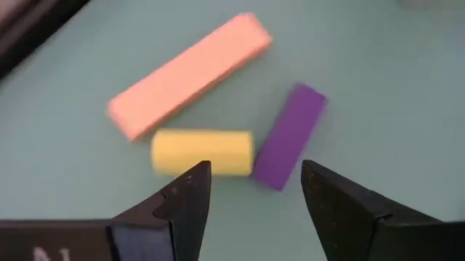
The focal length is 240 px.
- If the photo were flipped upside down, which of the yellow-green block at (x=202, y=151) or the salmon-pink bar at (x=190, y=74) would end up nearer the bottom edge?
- The salmon-pink bar
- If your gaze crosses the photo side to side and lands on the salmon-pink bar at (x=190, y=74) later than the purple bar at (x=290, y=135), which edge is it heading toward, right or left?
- Left
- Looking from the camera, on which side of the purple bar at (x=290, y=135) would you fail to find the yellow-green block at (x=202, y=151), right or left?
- Right
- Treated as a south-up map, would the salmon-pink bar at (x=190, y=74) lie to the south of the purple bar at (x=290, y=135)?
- Yes
